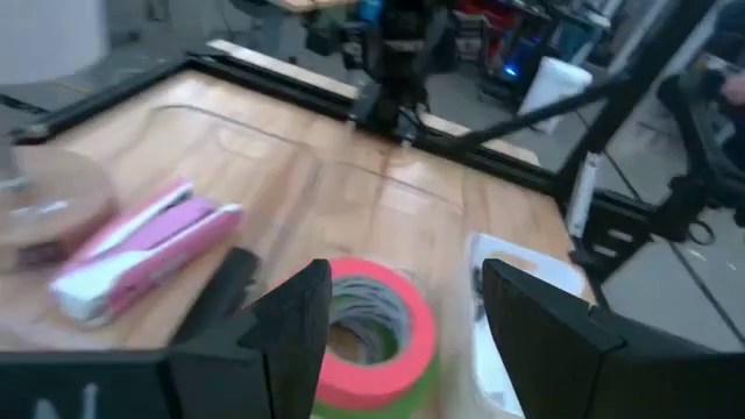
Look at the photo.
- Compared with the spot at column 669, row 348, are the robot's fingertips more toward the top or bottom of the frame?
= top
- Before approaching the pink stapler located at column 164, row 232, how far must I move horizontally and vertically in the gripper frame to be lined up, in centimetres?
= left by 22 and down by 9
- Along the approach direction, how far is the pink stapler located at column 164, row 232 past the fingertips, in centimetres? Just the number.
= 24
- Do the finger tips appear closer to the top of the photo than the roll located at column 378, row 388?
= yes
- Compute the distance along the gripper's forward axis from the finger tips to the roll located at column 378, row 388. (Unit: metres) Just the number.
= 0.10
